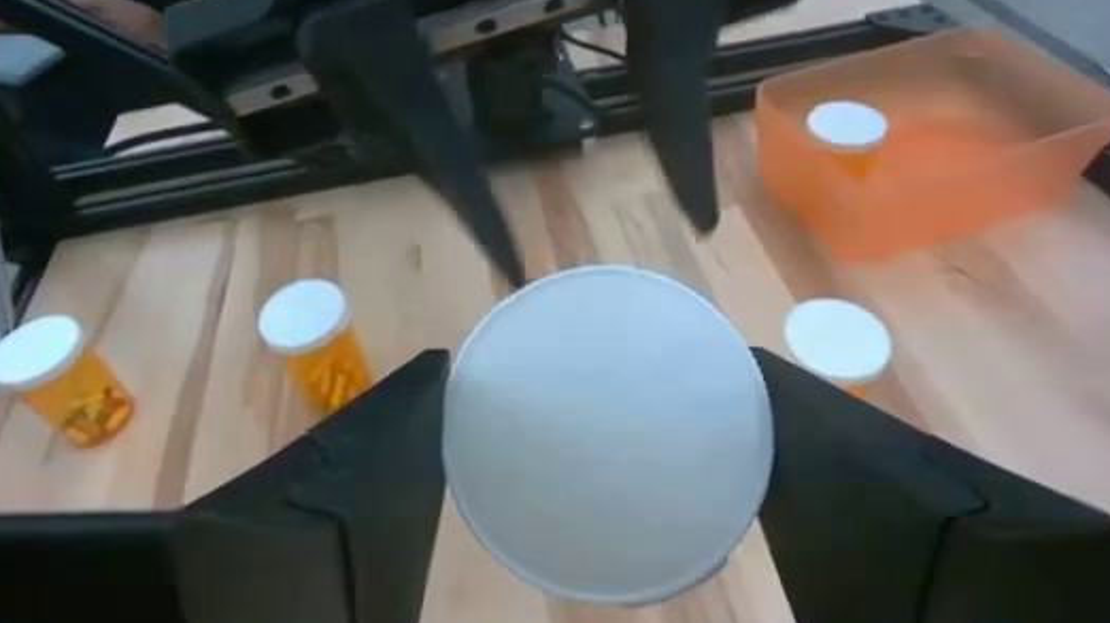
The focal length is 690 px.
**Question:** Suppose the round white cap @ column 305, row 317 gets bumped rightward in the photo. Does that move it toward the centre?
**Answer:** yes

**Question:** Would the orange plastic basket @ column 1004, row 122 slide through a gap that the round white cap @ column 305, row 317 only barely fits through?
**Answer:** no

